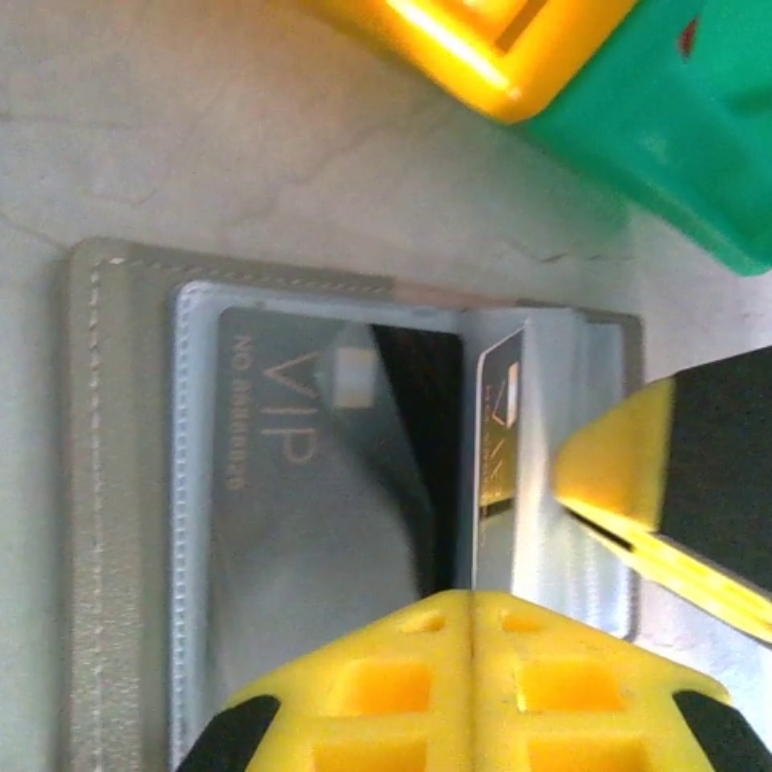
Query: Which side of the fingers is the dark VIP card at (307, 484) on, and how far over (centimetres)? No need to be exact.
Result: Left 3 centimetres.
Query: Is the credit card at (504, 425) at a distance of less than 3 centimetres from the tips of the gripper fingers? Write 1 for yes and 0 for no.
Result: 0
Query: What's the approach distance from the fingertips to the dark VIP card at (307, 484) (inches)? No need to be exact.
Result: Approx. 1 inch.
